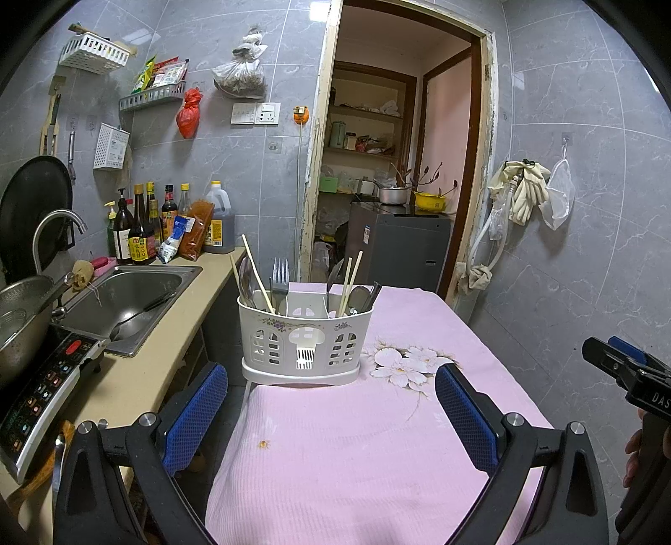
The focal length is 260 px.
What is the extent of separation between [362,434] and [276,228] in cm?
78.9

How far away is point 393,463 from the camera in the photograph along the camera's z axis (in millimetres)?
260

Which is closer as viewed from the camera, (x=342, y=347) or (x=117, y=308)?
(x=342, y=347)

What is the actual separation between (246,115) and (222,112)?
97 mm

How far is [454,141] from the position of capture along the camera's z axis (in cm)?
129.8

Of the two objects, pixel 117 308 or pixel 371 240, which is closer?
pixel 117 308

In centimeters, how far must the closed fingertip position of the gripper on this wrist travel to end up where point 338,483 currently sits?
20.8

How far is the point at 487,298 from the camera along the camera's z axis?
1046mm

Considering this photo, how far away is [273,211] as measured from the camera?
2.923 ft

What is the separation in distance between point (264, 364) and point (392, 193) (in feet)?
4.919

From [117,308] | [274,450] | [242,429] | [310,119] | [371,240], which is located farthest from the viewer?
[371,240]

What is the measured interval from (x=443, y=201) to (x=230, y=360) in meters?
1.511

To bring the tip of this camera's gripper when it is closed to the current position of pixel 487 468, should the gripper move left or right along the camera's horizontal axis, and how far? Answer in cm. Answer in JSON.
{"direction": "right", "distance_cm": 4.7}

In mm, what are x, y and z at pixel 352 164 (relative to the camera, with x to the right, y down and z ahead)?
(180, -1107, 2058)

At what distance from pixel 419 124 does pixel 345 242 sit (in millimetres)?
1219

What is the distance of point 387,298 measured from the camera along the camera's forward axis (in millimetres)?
675

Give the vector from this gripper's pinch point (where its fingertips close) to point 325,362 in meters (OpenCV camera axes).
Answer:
(-0.008, 0.065, 0.229)

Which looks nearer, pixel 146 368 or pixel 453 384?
pixel 453 384

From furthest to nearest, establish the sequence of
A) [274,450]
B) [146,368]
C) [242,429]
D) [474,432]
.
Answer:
[146,368]
[242,429]
[274,450]
[474,432]

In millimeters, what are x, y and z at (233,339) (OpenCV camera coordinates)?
(-442, 217, 1099)

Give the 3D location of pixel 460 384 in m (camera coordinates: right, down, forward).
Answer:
(0.048, 0.035, 0.084)

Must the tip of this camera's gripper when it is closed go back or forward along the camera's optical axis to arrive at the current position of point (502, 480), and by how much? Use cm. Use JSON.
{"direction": "back", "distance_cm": 9.1}

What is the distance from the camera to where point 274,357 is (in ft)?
1.134

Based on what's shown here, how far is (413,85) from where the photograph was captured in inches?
63.51

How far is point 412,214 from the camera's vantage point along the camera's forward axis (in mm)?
1348

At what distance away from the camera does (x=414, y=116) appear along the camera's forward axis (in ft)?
5.705

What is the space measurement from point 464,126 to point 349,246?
113.4cm
